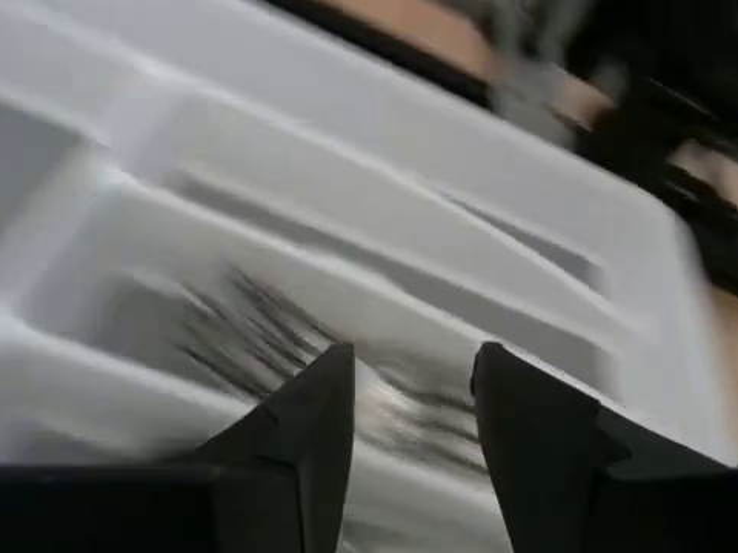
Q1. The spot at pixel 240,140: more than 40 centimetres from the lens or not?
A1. No

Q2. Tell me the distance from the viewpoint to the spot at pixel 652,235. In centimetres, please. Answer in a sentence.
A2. In this image, the depth of the spot at pixel 652,235 is roughly 27.5 centimetres.

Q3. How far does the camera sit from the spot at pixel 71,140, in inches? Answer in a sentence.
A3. The spot at pixel 71,140 lies at roughly 8.3 inches from the camera.

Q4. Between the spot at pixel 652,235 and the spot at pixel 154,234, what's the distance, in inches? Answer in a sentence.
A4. The direct distance between the spot at pixel 652,235 and the spot at pixel 154,234 works out to 10.0 inches.

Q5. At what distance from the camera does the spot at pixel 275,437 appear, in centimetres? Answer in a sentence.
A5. From where the picture was taken, the spot at pixel 275,437 is about 6.4 centimetres away.

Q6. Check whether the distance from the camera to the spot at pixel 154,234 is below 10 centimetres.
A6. No

